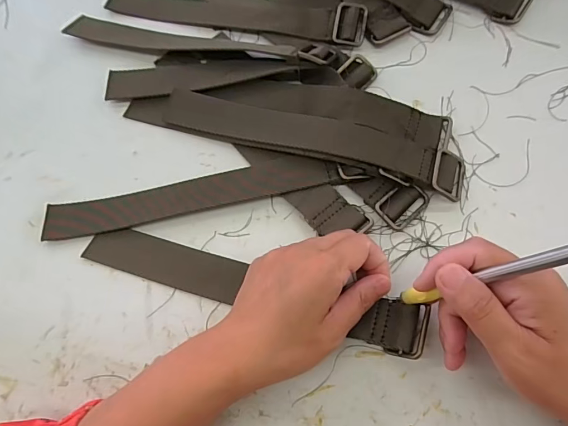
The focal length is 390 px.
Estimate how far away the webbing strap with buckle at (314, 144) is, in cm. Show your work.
Endpoints: (172, 92), (464, 167)
Physical span ≈ 26.2 cm
Span in the image = √((464 - 172)² + (167 - 92)²) = 301 px
Distance = focal length × physical span / span in the image = 390 × 26.2 / 301 = 33.9 cm
